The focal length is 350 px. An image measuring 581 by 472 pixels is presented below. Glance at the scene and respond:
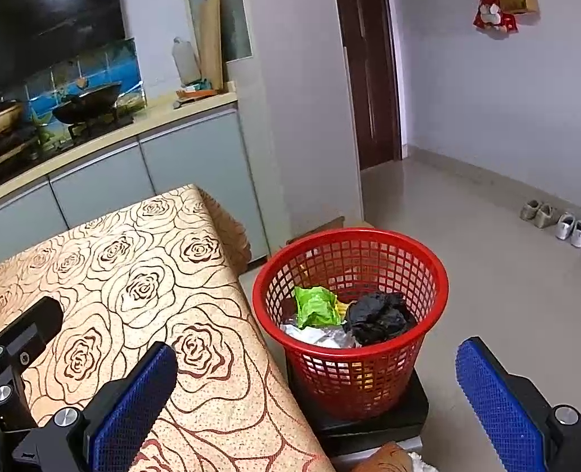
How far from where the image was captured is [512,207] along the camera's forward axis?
63.99 inches

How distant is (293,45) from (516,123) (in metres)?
1.39

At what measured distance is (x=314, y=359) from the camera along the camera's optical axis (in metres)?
0.30

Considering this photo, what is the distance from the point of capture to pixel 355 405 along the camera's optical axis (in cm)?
36.4

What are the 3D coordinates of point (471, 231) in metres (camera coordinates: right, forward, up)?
(0.871, 1.519, 0.027)

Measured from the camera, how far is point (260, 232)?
1.50 m

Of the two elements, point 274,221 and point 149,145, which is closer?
point 149,145

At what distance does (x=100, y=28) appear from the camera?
120.1 centimetres

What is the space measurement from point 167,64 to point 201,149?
67.2 cm

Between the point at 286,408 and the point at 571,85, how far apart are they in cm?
186.2

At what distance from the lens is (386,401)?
0.38 meters

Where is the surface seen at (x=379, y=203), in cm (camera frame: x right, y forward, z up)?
(49.9, 190.8, 18.6)

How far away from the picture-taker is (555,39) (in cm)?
110.8

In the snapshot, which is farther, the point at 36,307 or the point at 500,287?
the point at 500,287

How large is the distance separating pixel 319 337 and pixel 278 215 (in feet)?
3.06

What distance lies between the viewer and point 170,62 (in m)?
1.51

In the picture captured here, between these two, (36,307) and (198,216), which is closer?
(36,307)

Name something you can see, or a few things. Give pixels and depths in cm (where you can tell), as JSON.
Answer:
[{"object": "dark door", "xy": [364, 36], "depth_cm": 197.3}, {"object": "red mesh basket", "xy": [350, 323]}, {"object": "crumpled black bag", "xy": [378, 315], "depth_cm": 33.0}, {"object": "green wrapper", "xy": [316, 305], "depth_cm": 39.8}]
